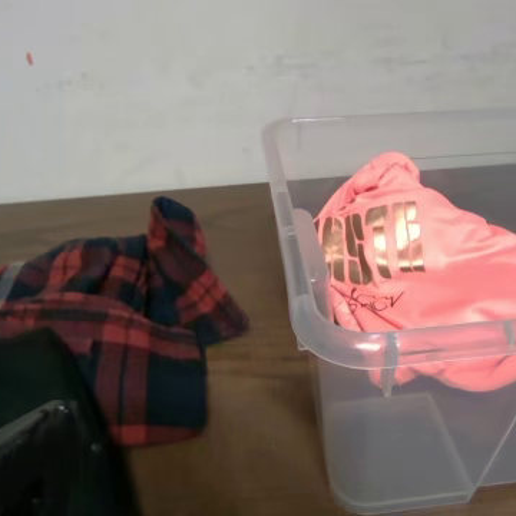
To bring the tool in line with the dark garment at column 6, row 374, nudge it left.
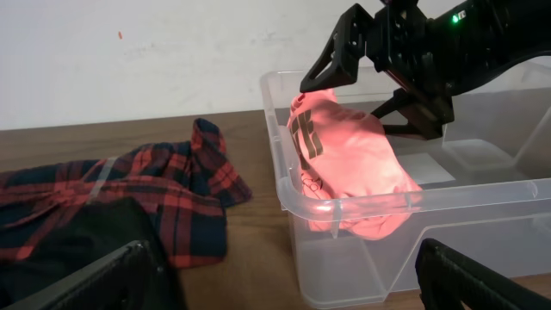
To bring the tool in line with the pink garment at column 350, row 167, nudge it right.
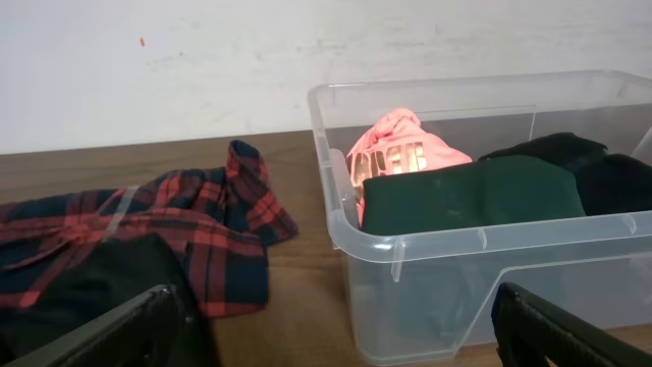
To bring the tool in line with the plaid cloth at column 211, row 209, nudge it left.
